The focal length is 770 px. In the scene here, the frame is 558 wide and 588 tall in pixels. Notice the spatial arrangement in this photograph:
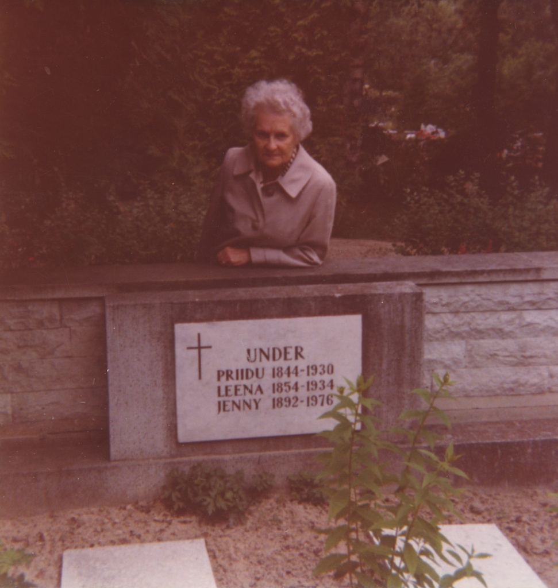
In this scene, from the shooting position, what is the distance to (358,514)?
2379mm

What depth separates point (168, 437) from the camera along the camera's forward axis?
3.59 meters

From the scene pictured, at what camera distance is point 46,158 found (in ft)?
13.0

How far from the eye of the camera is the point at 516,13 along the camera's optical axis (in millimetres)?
8055

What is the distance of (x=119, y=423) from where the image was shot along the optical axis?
353 centimetres

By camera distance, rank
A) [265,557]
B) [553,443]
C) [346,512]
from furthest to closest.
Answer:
[553,443] → [265,557] → [346,512]

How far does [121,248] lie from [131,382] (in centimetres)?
205

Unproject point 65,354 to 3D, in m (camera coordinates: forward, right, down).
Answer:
(3.71, -1.02, 0.29)

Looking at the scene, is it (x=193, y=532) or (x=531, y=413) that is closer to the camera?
(x=193, y=532)

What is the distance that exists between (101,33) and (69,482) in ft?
6.81

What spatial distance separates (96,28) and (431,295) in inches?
83.3

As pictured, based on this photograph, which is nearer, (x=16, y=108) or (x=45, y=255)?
(x=16, y=108)

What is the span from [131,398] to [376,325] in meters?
1.20

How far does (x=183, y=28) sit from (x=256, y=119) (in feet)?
2.00

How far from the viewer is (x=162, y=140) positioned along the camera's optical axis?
491 cm

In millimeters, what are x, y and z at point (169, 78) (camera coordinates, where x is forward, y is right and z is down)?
(4191, -592, -1170)

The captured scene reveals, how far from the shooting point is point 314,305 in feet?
11.9

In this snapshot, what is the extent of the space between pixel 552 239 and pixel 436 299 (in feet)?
6.55

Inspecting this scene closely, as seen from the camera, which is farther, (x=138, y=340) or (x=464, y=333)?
(x=464, y=333)

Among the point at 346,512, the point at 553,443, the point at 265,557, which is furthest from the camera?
the point at 553,443

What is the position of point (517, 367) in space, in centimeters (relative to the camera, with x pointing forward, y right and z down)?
(423, 131, 40)

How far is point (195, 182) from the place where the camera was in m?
6.48

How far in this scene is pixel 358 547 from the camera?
7.54 feet
